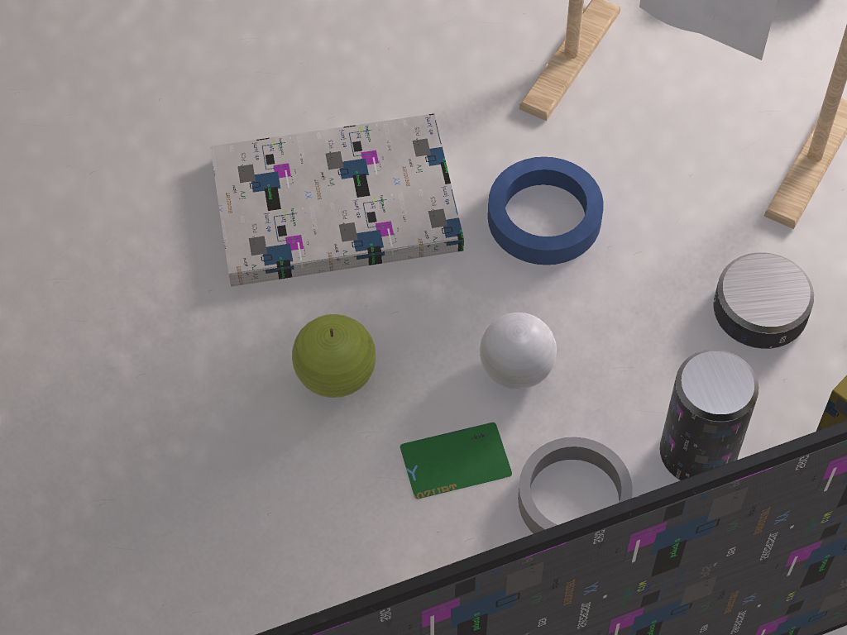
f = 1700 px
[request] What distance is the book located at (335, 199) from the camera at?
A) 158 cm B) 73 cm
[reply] A
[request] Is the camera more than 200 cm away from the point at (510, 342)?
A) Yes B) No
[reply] B
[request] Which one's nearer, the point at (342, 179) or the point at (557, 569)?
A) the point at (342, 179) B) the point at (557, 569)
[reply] B
